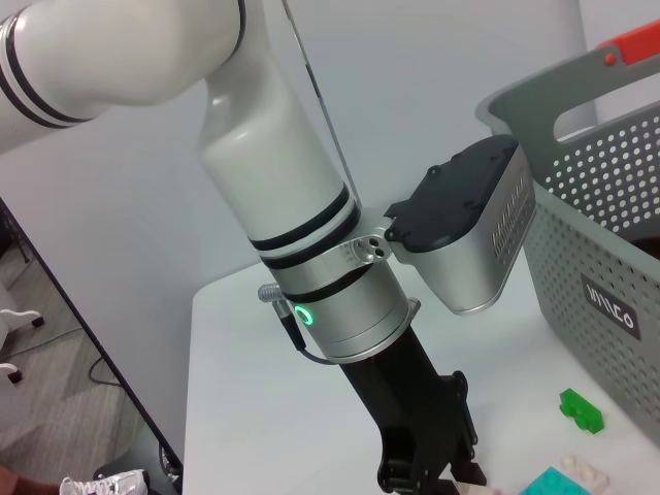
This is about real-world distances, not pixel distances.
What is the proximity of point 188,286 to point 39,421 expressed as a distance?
1.44 meters

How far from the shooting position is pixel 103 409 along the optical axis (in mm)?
1878

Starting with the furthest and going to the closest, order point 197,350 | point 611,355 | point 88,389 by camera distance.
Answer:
point 88,389
point 197,350
point 611,355

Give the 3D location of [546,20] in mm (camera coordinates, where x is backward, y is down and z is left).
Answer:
(-769, -282, -256)

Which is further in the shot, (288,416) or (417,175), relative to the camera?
(417,175)

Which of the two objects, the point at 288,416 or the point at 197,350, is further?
the point at 197,350

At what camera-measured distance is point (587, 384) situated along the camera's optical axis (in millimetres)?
453

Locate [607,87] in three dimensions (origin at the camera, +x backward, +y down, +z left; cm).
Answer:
(-49.3, -12.9, -21.2)

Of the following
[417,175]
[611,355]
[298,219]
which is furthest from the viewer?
[417,175]

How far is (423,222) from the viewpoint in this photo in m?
0.29

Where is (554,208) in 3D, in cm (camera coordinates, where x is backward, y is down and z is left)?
(-37.5, -2.6, -13.0)

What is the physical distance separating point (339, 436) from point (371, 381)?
165 mm

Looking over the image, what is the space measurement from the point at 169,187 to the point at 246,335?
0.695 ft

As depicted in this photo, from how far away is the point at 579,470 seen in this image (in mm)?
395

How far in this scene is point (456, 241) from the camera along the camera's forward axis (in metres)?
0.28

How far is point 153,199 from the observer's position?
29.69 inches

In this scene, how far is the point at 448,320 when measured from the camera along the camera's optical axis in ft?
1.88

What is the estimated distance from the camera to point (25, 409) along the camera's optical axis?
204.5 cm

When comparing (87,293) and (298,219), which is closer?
(298,219)

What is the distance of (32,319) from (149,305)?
6.178 feet

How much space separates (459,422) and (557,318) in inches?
5.14

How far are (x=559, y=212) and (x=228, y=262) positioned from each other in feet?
1.70

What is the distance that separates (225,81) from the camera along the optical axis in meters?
0.29
